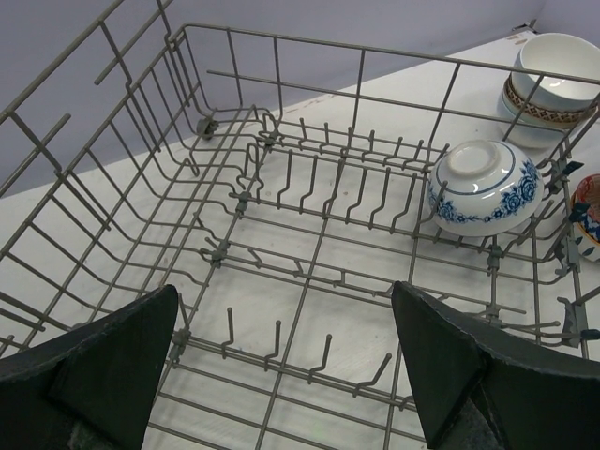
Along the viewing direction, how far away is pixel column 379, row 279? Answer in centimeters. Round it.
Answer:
42 centimeters from the camera.
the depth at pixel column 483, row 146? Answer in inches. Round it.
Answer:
I'd estimate 14 inches.
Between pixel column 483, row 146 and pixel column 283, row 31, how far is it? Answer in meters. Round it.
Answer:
~0.35 meters
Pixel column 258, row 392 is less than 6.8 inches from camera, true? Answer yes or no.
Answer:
no
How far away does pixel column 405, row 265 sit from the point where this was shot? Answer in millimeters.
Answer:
Roughly 434 millimeters.
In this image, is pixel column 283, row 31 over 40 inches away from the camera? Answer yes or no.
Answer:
no
